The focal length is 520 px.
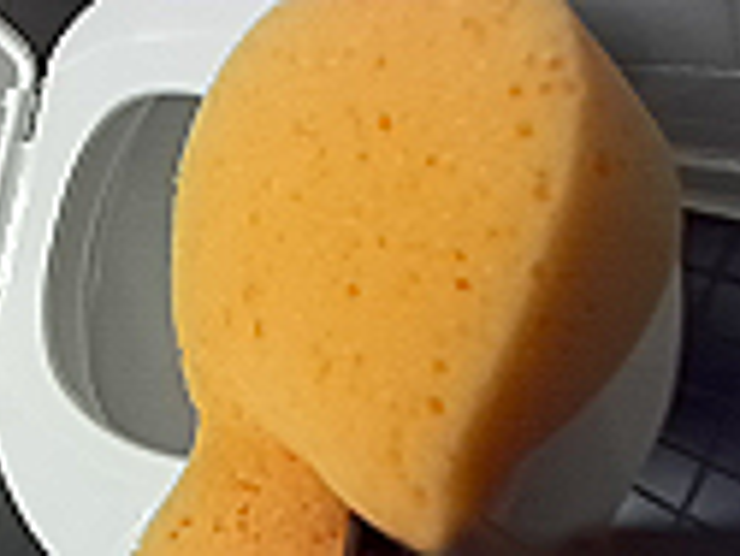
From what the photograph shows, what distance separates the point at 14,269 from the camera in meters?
0.389

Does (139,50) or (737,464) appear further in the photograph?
(737,464)

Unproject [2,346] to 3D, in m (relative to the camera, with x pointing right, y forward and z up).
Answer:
(-0.291, 0.379, -0.054)

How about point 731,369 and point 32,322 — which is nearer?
point 32,322

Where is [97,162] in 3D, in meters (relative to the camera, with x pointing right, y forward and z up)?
(-0.214, 0.385, 0.091)

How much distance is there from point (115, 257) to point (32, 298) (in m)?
0.073

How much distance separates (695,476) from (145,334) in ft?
1.583

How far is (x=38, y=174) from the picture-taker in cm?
38.7

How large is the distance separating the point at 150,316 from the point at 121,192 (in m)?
0.109

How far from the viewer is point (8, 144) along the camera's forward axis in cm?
39.7

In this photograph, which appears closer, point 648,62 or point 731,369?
point 648,62

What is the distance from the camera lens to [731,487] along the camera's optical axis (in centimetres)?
45.1

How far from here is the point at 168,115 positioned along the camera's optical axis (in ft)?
1.303

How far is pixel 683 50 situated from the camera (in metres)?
0.272

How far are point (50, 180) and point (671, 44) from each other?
41.3cm

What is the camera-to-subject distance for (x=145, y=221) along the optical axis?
0.433 m

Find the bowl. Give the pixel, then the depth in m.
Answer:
(115, 280), 0.421 m

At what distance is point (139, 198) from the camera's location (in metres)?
0.423
